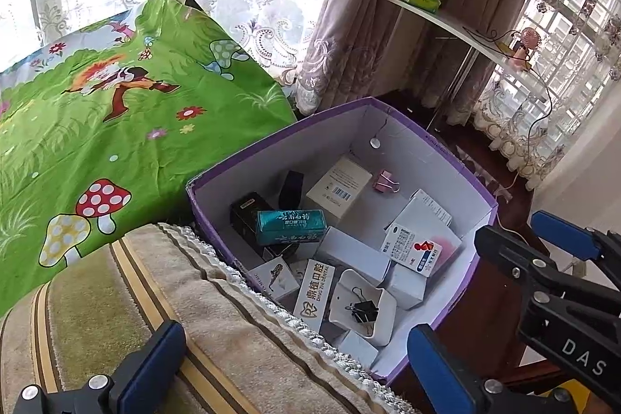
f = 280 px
Operator: The teal carton seen at (x=291, y=227) or the striped cushion seen at (x=218, y=408): which one is nearer the camera?
Robot: The striped cushion
Operator: i need the depth for the black binder clip seen at (x=363, y=307)
[meters]
Robot: Approx. 0.296 m
Operator: The teal carton seen at (x=291, y=227) — how wide is it in reality? [meters]
Robot: Approx. 0.035 m
Operator: What's the biggest dimension of the teal carton seen at (x=291, y=227)? [meters]
Robot: Approx. 0.074 m
